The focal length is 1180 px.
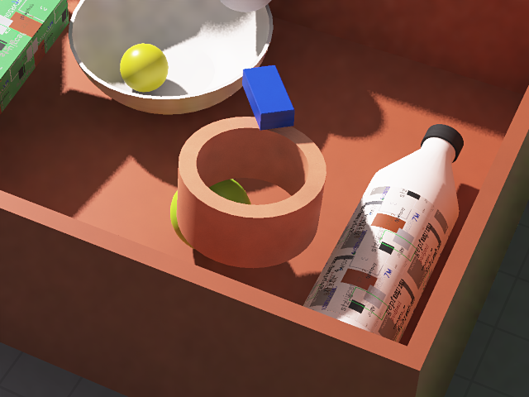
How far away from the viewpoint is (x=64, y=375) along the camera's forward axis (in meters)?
0.821

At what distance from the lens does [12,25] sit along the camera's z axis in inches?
36.14

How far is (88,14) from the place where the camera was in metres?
0.990

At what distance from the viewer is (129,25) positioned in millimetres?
1019

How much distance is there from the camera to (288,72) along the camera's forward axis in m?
1.005

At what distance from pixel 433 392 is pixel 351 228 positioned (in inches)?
5.64

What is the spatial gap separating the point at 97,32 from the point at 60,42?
51 mm

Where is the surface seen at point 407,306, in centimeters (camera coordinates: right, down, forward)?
(9.6, 7.2, 79.5)

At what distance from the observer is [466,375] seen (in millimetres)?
818

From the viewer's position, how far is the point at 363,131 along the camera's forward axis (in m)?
0.961

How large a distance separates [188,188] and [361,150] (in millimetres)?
218

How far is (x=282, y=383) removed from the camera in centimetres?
70.0

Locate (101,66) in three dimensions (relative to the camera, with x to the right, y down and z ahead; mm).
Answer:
(-136, -110, 985)

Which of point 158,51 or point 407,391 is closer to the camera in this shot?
point 407,391

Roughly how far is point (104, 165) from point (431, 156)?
26.0cm

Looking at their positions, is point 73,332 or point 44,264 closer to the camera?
point 44,264

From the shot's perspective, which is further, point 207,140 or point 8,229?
point 207,140
